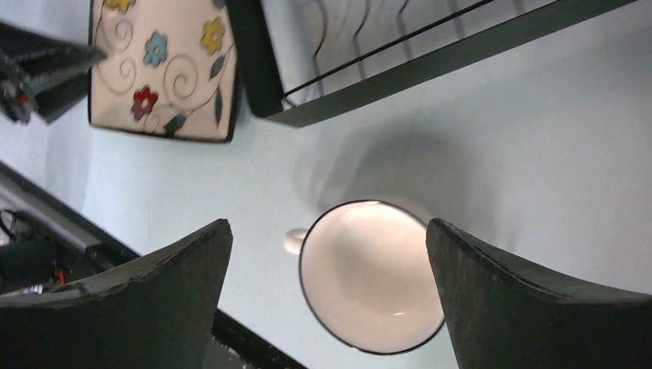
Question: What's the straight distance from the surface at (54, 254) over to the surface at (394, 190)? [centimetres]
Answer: 46.0 centimeters

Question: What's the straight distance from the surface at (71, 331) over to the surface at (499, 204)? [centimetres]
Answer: 24.4 centimeters

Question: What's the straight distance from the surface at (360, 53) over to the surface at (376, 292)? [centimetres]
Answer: 19.2 centimeters

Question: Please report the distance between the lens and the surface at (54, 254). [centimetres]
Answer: 43.6 centimeters

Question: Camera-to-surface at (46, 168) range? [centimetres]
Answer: 46.1 centimeters

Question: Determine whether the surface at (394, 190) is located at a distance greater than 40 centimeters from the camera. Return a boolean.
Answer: False

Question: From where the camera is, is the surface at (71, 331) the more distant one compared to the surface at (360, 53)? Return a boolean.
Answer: False

